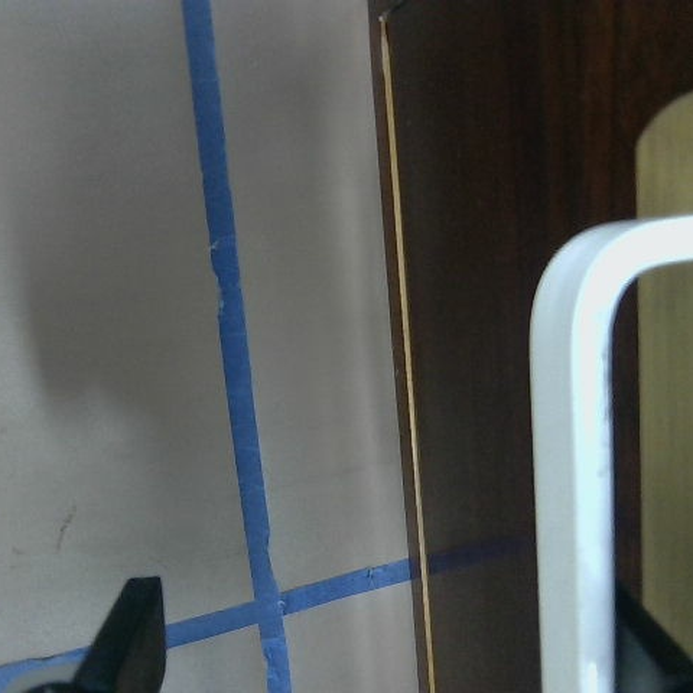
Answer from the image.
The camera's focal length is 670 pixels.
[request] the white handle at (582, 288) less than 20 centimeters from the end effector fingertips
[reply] Yes
